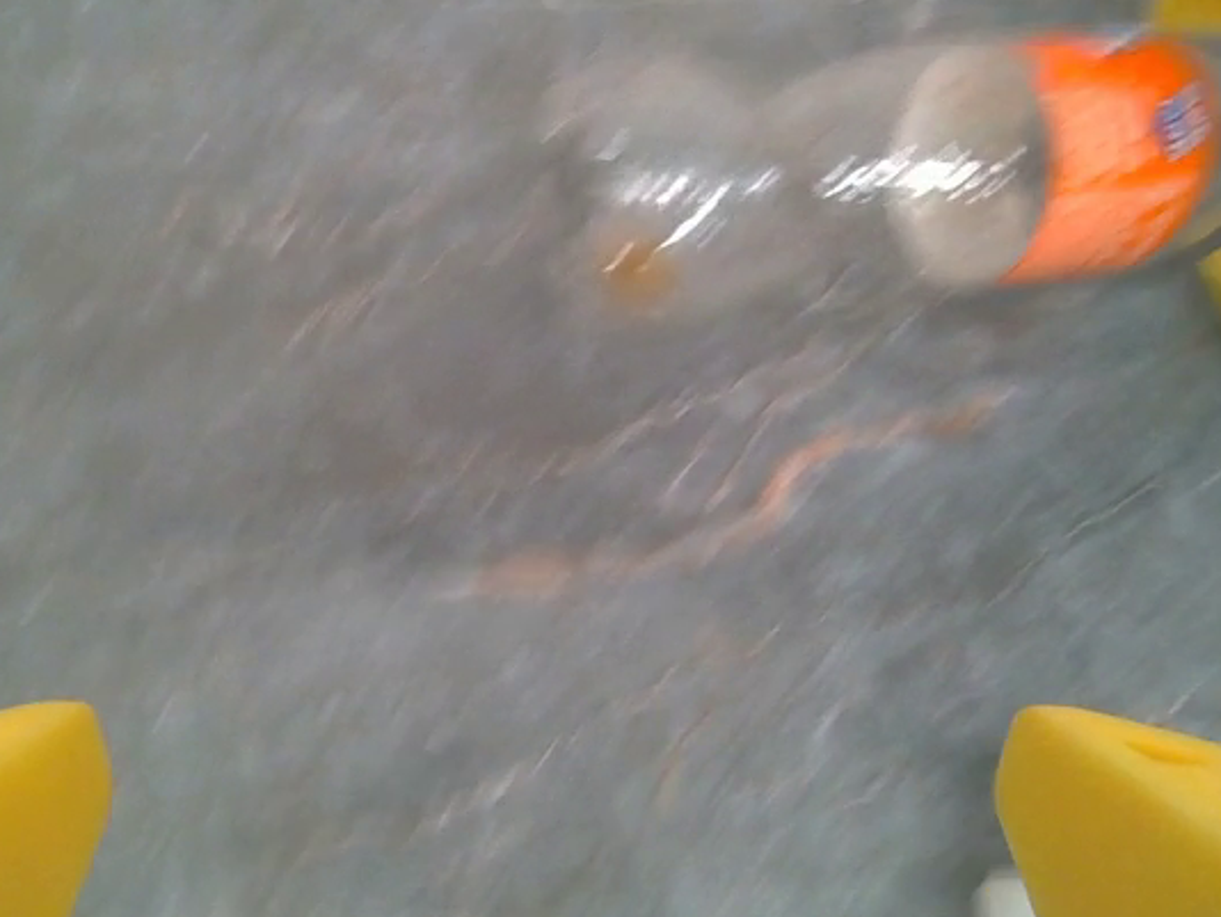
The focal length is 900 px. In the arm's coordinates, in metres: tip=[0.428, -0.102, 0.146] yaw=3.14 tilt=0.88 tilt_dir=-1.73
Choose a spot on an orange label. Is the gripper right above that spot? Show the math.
Orange label: pixel (1128, 108)
Spot straight below the gripper: (462, 781)
Error right in the image ≈ 0.166 m
Error up in the image ≈ 0.160 m
Image right, in the arm's axes = (cos(yaw), sin(yaw)) = (cos(3.14), sin(3.14)) = (-1.000, 0.002)
Image up, in the arm's axes = (-sin(yaw), cos(yaw)) = (-0.002, -1.000)
Move = error right · image right + error up · image up = 0.166 · (-1.000, 0.002) + 0.160 · (-0.002, -1.000) = (-0.166, -0.160) m
Goal = tip + move = (0.428, -0.102) + (-0.166, -0.160) = (0.262, -0.262) m
Distance to move = √((-0.166)² + (-0.160)²) = 0.231 m
Lined up (within 0.02 m)? 0.231 ≥ 0.02, so no
